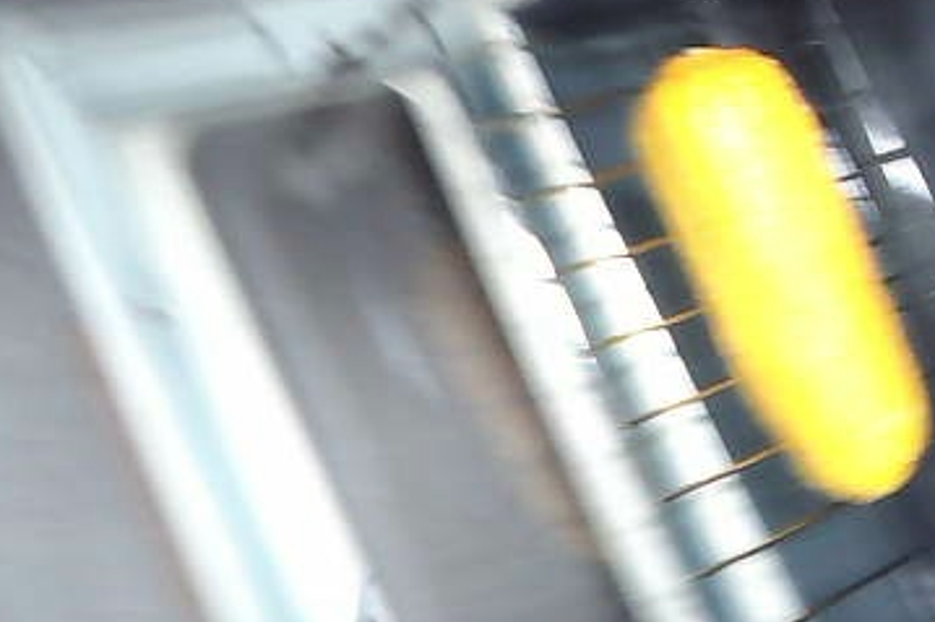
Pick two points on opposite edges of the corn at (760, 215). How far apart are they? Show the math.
Real span ≈ 13.7 cm
Edges: (687, 51), (885, 496)
Apparent span = √((885 − 687)² + (496 − 51)²) = 487 px
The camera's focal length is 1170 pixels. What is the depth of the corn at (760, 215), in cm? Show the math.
Depth = focal length × real span / apparent span = 1170 × 13.7 / 487 = 32.9 cm
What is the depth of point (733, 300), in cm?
34.0
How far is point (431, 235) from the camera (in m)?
0.419
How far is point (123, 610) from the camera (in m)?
0.338
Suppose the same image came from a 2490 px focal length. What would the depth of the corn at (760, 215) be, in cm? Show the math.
Depth = focal length × real span / apparent span = 2490 × 13.7 / 487 = 70.0 cm
